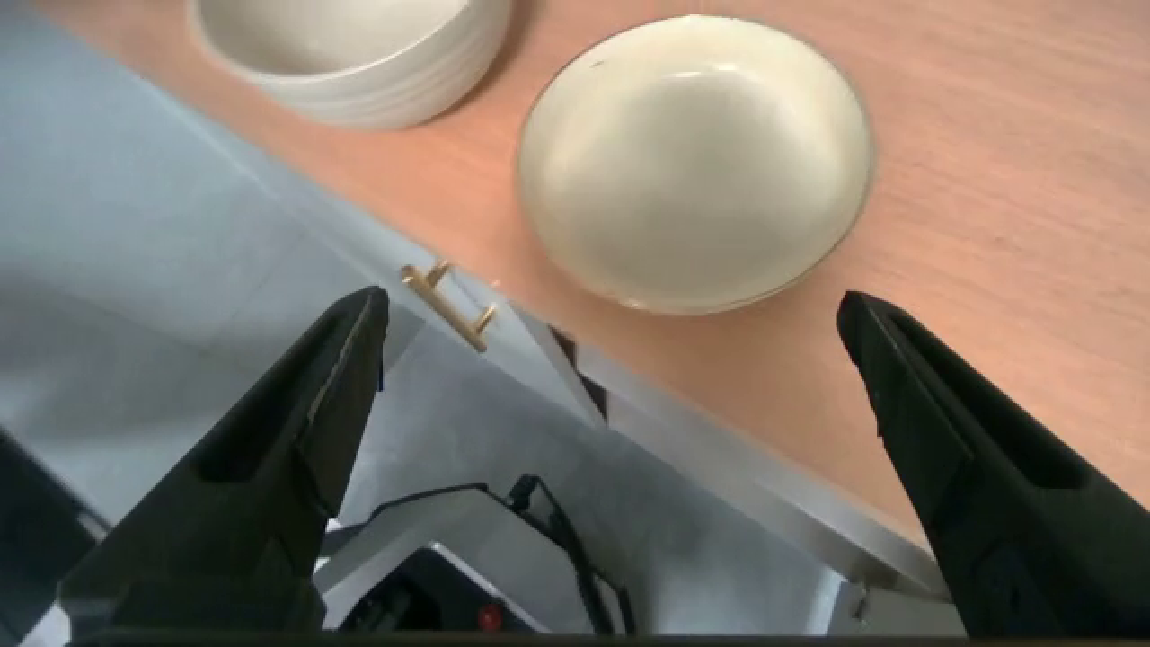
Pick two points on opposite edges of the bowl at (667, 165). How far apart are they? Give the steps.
Actual size ≈ 14.5 cm
Endpoints: (518, 165), (872, 165)
Apparent size = 872 - 518 = 354 px
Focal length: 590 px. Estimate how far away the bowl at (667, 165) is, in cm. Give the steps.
Depth = focal length × actual size / apparent size = 590 × 14.5 / 354 = 24.2 cm
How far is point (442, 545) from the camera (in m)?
0.786
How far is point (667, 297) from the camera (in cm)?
23.3
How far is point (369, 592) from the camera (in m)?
0.774
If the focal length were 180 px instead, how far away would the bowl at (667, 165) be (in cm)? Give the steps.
Depth = focal length × actual size / apparent size = 180 × 14.5 / 354 = 7.4 cm
